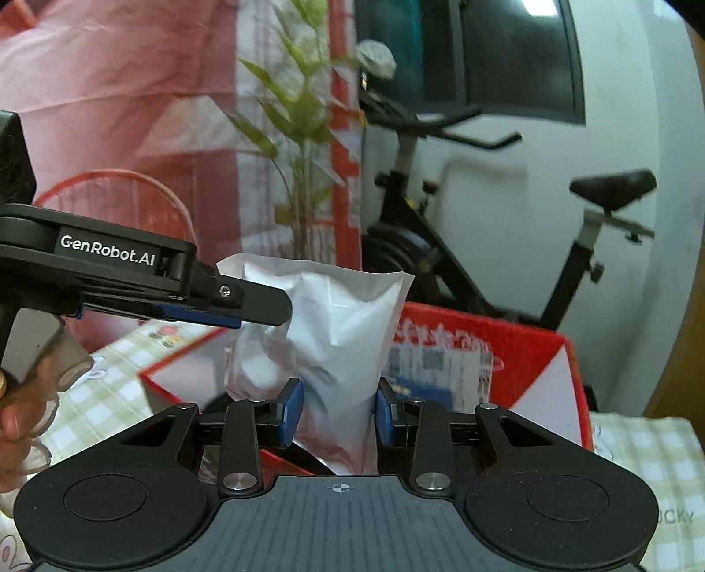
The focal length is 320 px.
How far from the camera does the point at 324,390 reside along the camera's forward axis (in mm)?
134

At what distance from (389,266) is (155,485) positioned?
3.410 feet

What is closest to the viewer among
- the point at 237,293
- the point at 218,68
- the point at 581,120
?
the point at 237,293

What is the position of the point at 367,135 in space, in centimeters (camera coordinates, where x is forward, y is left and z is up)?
(113.5, -11.3, 65.9)

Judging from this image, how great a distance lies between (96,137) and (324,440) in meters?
0.62

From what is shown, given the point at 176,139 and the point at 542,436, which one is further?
the point at 176,139

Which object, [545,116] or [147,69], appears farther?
[545,116]

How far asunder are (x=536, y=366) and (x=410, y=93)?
1454 millimetres

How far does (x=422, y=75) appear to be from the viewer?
119.3cm

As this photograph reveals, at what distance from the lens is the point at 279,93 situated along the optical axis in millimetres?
654

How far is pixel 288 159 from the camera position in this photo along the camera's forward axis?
737 millimetres

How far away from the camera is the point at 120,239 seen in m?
0.08

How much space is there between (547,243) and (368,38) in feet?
4.25

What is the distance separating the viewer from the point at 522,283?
1.03 m

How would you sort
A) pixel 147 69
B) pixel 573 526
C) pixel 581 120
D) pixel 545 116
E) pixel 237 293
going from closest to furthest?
1. pixel 573 526
2. pixel 237 293
3. pixel 147 69
4. pixel 581 120
5. pixel 545 116

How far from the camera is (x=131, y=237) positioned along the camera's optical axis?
0.272 ft

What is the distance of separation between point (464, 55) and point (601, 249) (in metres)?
0.93

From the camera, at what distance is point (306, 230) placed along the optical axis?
842mm

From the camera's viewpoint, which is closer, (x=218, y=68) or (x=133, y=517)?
(x=133, y=517)

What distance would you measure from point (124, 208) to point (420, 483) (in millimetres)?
647

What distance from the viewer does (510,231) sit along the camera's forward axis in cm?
101.4

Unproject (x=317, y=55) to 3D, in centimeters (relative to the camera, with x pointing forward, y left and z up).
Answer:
(68.0, 5.2, 66.4)

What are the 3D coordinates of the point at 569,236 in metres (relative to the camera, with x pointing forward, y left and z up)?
(0.871, -0.763, 0.236)
